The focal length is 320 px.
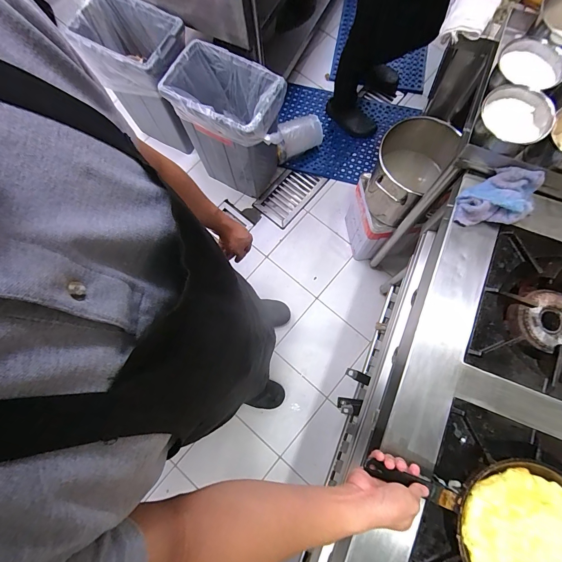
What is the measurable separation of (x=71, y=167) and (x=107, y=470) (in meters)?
0.19

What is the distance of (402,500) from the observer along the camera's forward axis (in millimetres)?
418

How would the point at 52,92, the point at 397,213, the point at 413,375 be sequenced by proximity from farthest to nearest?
the point at 397,213, the point at 413,375, the point at 52,92

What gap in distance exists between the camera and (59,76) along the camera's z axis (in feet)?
0.71

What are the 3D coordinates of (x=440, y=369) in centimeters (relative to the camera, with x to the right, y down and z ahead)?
(30.0, 16.7, 60.5)

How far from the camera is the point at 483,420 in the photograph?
1.878 feet

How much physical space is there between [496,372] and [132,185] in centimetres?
66.0

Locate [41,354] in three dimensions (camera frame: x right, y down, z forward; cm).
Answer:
(-12.6, 3.9, 16.9)

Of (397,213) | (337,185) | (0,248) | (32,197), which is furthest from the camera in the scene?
(337,185)

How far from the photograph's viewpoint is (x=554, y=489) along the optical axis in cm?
50.9

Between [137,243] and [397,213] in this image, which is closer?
[137,243]

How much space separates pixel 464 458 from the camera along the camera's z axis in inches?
21.83

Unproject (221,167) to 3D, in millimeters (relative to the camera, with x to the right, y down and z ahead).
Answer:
(-263, -507, 1437)

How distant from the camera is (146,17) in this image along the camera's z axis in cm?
120.3

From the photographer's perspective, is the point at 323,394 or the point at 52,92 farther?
the point at 323,394

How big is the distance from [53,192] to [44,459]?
5.79 inches

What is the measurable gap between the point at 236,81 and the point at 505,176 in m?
0.99

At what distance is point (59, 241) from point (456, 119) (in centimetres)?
119.3

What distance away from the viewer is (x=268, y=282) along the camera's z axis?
4.907 feet

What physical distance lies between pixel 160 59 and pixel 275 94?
44.7cm

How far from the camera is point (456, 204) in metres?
0.67

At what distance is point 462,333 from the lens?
61.5 centimetres
